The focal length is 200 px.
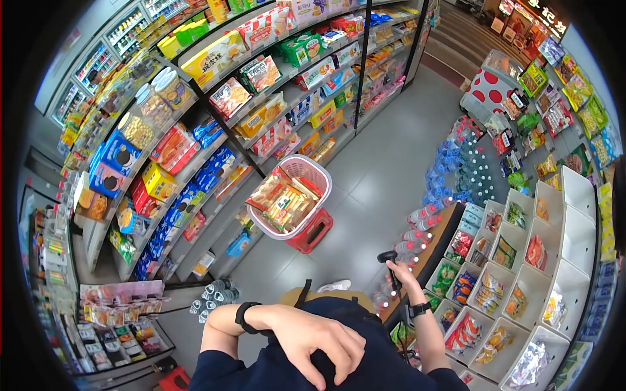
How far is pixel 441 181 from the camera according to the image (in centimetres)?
142.6

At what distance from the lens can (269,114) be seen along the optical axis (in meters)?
0.79

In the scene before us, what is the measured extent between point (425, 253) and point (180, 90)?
156.6 centimetres

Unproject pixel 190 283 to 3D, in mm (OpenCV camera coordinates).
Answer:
(-950, 563, 1109)

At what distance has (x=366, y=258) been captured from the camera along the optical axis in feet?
5.45

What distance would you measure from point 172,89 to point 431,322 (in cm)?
102.1

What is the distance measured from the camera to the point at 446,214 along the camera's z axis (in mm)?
1284

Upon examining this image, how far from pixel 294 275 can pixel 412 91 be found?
7.684ft

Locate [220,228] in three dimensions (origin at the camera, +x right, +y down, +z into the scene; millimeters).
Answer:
(-602, 141, 1055)

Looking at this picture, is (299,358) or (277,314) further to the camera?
(277,314)

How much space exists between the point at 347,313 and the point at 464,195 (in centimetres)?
151.3

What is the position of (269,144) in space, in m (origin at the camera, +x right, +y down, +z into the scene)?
(-0.272, -0.302, 0.955)

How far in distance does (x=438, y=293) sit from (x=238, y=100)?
1399 millimetres

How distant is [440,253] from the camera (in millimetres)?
1066

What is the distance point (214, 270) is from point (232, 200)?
26.47 inches

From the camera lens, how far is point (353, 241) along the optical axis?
5.630 feet

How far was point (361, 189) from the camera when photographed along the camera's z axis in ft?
5.92

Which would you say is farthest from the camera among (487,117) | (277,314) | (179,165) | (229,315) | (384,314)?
(487,117)

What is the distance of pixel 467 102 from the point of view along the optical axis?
1674mm

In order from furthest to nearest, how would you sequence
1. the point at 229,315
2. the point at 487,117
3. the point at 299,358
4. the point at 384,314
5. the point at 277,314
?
the point at 487,117, the point at 384,314, the point at 229,315, the point at 277,314, the point at 299,358

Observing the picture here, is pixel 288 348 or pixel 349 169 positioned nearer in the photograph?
pixel 288 348

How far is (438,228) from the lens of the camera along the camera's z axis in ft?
4.13
